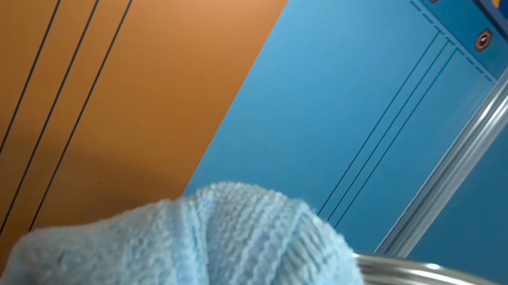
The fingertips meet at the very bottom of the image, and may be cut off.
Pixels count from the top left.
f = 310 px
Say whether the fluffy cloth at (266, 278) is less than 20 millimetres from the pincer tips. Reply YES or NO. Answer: NO
